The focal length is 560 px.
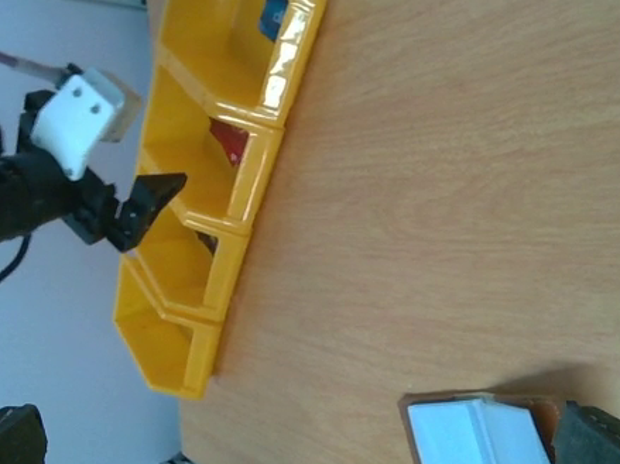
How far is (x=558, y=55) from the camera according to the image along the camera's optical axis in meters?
0.33

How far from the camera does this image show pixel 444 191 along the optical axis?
403mm

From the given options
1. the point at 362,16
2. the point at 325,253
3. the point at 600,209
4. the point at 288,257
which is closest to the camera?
the point at 600,209

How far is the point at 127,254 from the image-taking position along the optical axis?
0.73m

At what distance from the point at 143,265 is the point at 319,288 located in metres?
0.24

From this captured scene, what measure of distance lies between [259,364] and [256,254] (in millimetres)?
125

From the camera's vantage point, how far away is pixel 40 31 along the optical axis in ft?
2.49

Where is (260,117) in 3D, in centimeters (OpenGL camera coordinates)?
(-4.5, 10.3, -50.1)

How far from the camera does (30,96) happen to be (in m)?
0.42

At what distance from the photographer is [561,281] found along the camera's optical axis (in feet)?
1.11

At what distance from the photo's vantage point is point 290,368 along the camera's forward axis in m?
0.57

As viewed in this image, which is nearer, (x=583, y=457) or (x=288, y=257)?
(x=583, y=457)

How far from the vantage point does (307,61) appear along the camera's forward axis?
0.51 m

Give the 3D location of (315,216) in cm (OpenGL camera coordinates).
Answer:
(0.5, 1.4, -51.9)

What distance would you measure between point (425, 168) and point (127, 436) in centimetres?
65.9

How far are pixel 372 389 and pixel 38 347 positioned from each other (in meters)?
0.51

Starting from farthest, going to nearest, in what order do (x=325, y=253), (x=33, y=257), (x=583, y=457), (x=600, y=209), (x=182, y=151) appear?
1. (x=33, y=257)
2. (x=182, y=151)
3. (x=325, y=253)
4. (x=600, y=209)
5. (x=583, y=457)

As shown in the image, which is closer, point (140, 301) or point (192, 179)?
point (192, 179)

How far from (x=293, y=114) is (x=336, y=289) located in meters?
0.17

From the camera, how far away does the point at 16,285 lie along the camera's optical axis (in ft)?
2.42

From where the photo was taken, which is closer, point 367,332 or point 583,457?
point 583,457

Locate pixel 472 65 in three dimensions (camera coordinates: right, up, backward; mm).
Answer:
(109, 112, -376)

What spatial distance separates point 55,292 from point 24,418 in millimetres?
751
